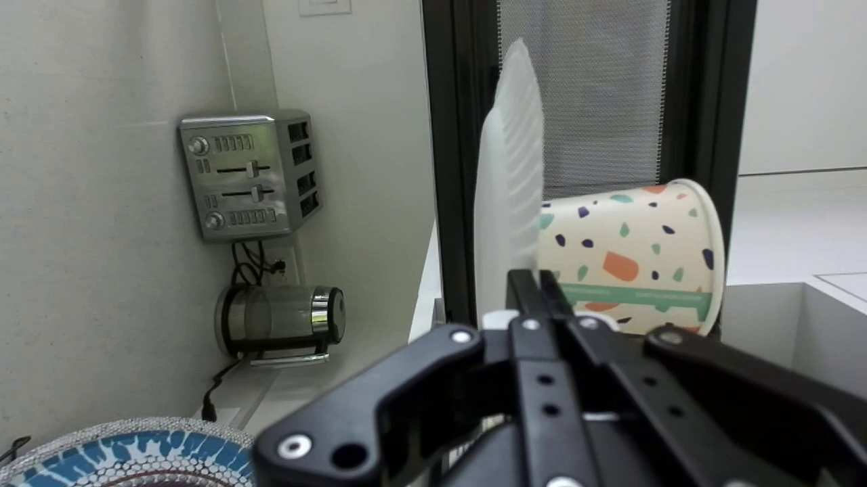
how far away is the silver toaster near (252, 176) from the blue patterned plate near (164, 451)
about 0.499 metres
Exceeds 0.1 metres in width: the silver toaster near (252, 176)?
yes
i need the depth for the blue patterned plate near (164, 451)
about 0.684 metres
